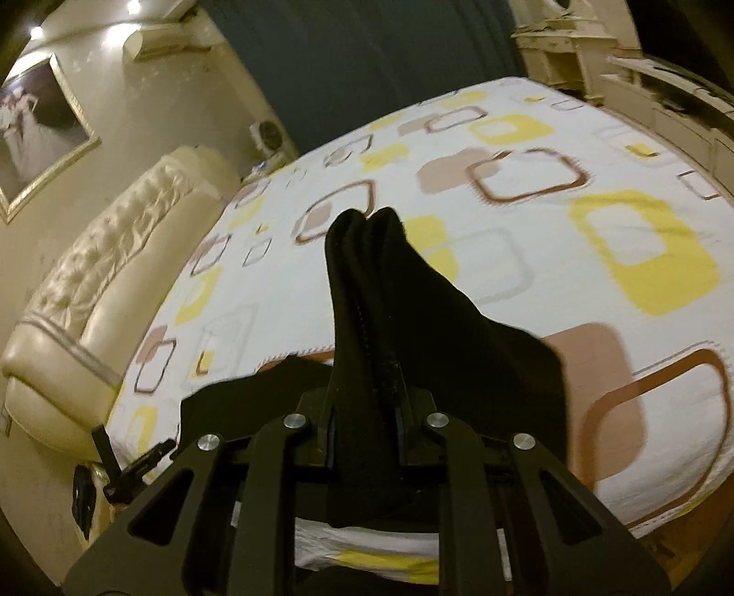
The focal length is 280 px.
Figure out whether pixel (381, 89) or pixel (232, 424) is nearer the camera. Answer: Pixel (232, 424).
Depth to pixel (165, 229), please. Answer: The camera is 1.18 meters from pixel (165, 229).
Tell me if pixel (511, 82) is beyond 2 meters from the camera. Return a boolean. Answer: false
